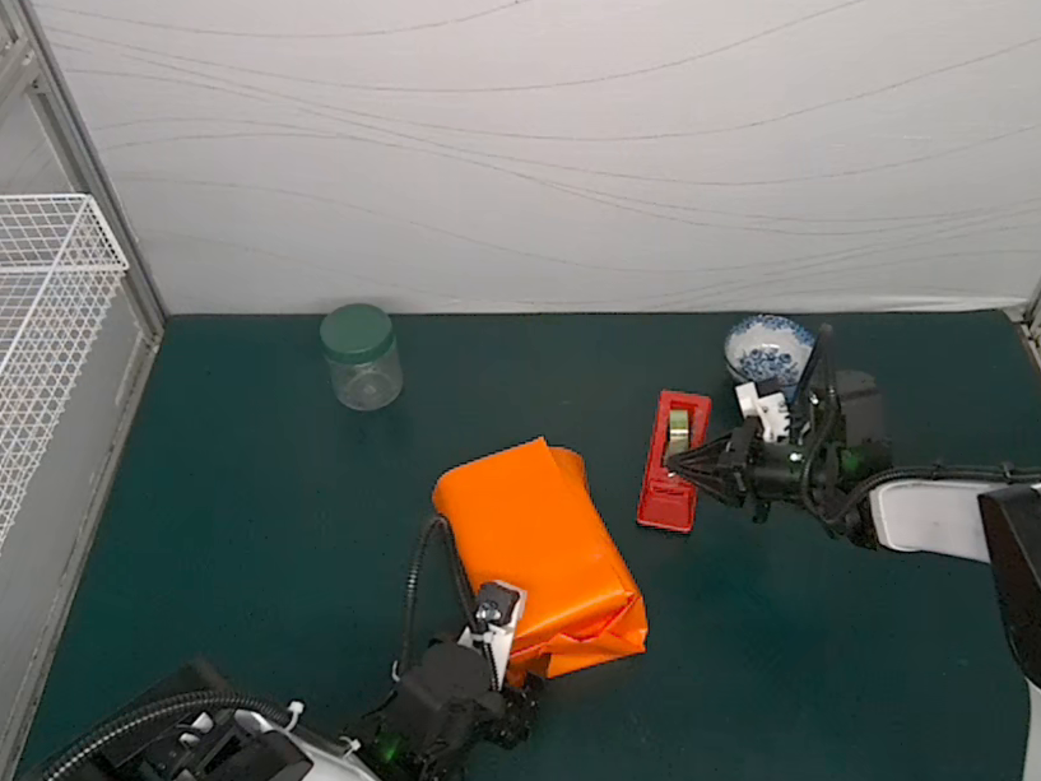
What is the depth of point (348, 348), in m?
1.076
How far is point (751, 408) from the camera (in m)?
0.973
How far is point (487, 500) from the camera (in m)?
0.978
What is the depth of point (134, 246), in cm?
117.2
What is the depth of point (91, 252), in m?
0.784
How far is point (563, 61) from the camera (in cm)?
99.4
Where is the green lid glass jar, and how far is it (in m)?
(359, 340), 1.077 m
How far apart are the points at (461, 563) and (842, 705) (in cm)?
39.4
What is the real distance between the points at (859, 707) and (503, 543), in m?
0.381
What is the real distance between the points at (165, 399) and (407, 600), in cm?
65.4
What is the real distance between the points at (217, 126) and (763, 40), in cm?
60.8
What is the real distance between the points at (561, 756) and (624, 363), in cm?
47.1
